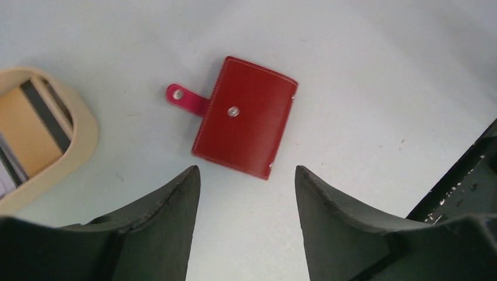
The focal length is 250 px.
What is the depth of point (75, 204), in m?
0.254
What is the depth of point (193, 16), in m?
0.279
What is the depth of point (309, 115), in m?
0.269
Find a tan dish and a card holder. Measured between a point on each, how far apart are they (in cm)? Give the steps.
Tan dish: at (88, 131), depth ~ 23.7 cm
Card holder: at (245, 125), depth ~ 24.0 cm
Gap across the image ~ 14.9 cm
Depth gap = 24.0 - 23.7 = 0.3 cm
Total distance = sqrt(gap across the image**2 + depth gap**2) = sqrt(14.9**2 + 0.3**2) = 14.9 cm
